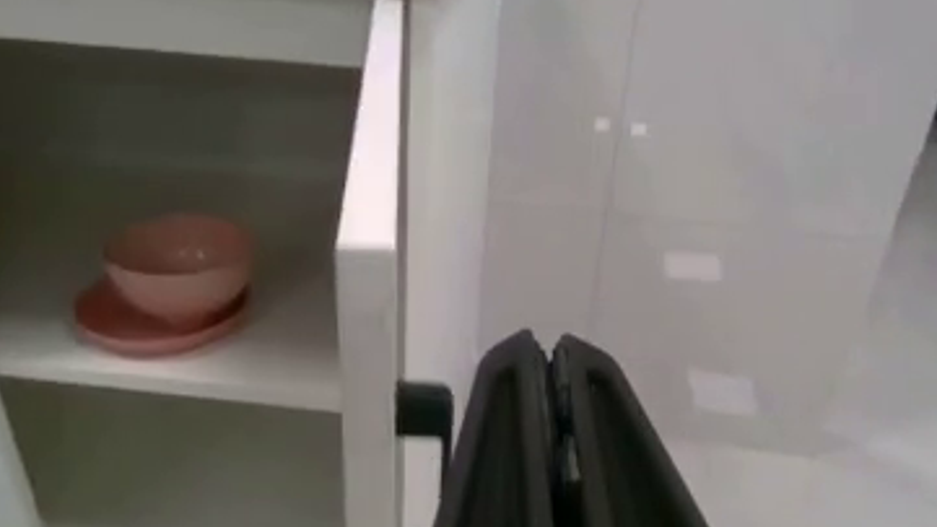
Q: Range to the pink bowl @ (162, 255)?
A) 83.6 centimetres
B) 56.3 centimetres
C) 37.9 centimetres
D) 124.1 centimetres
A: A) 83.6 centimetres
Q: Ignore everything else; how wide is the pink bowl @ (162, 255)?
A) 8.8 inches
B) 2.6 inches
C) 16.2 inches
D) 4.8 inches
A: D) 4.8 inches
